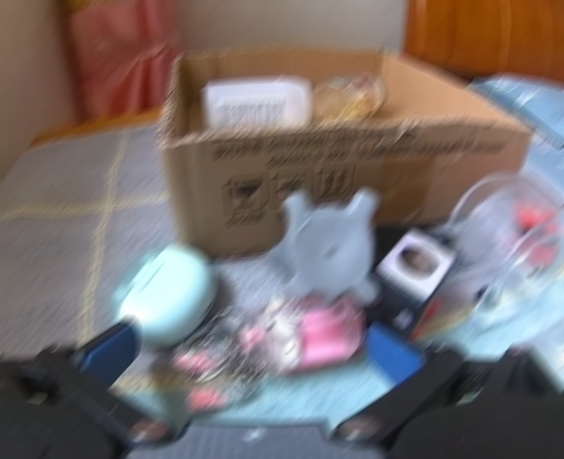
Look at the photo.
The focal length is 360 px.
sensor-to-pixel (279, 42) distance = 98 cm
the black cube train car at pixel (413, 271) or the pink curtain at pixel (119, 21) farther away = The pink curtain
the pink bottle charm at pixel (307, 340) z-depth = 14 cm
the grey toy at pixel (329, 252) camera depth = 13 cm
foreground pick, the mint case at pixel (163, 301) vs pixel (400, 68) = The mint case at pixel (163, 301)
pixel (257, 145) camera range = 16 cm
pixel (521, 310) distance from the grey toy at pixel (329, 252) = 14 cm
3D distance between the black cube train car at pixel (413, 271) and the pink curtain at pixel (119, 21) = 70 cm
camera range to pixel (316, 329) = 14 cm
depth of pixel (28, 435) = 5 cm
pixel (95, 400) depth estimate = 6 cm
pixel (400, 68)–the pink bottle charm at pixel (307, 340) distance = 34 cm
